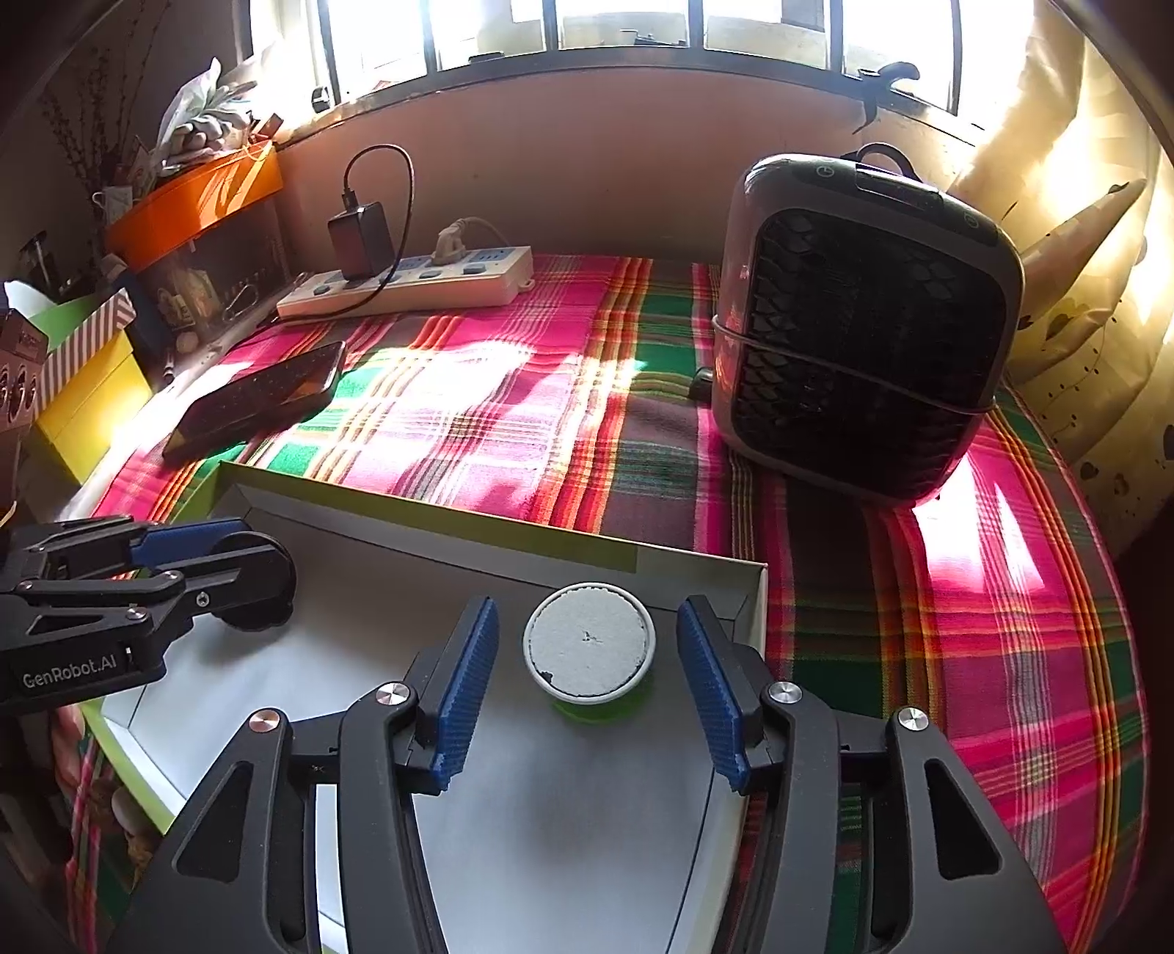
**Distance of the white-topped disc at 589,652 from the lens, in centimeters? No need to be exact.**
Approximately 11 centimeters.

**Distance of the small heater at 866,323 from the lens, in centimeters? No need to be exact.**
Approximately 12 centimeters.

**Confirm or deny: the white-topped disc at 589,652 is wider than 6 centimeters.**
No

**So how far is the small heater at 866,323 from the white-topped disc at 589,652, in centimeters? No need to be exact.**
The distance is about 13 centimeters.

